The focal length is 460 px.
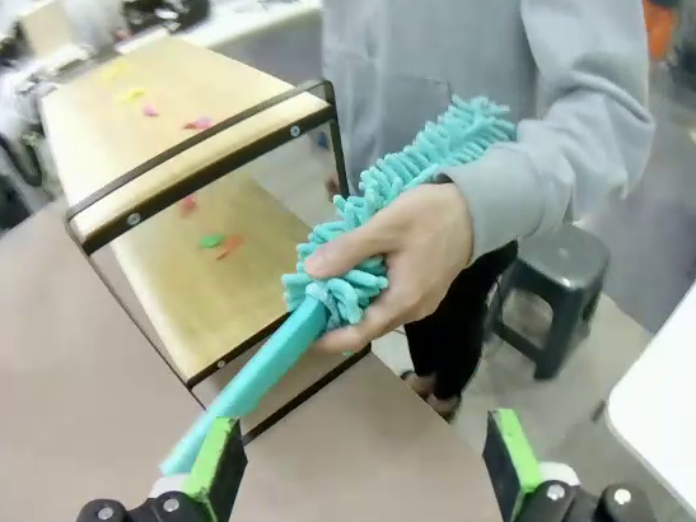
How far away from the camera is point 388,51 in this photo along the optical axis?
501mm

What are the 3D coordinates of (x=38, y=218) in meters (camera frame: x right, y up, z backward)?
(-0.718, 0.108, -0.899)

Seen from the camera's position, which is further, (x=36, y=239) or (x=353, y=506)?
(x=36, y=239)

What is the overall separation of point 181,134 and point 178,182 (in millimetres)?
67

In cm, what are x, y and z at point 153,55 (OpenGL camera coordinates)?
(-24.1, 26.0, -50.1)

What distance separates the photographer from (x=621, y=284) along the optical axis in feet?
5.366

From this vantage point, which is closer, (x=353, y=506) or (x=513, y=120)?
(x=353, y=506)

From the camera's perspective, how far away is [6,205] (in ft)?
7.051

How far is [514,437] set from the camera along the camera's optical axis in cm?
11.6

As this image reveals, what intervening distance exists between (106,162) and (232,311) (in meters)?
0.190

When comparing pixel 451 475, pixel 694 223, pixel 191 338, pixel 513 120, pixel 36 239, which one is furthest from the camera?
pixel 694 223

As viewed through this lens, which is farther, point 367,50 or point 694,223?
point 694,223

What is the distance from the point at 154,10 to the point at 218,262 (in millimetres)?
4534

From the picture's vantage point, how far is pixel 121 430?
20.84 inches

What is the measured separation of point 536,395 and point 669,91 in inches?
112.68

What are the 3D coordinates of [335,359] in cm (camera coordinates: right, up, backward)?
(-1.6, -12.4, -56.9)

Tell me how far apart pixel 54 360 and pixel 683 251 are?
229.1cm

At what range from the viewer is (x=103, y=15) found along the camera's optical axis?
3.996 metres

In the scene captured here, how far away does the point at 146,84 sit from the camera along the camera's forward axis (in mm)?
428

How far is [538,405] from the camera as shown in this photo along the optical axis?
4.445 ft

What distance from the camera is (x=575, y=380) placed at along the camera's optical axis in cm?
139.5

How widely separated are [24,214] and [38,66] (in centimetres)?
82.9

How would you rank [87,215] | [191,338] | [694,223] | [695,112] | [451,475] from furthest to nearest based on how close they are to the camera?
1. [695,112]
2. [694,223]
3. [451,475]
4. [191,338]
5. [87,215]
